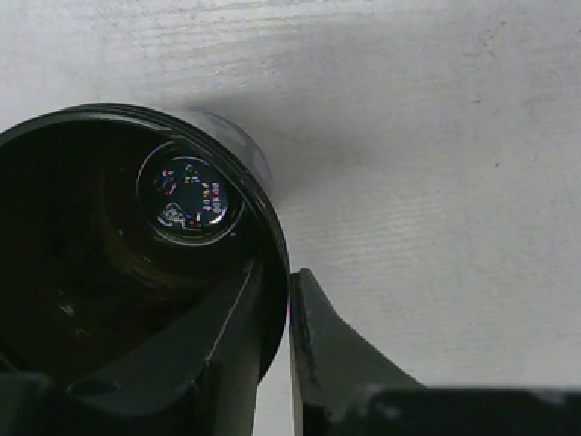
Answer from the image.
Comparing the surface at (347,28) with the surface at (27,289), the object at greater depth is the surface at (347,28).
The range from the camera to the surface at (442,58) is 224 mm.
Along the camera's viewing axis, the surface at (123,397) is 70 mm out.
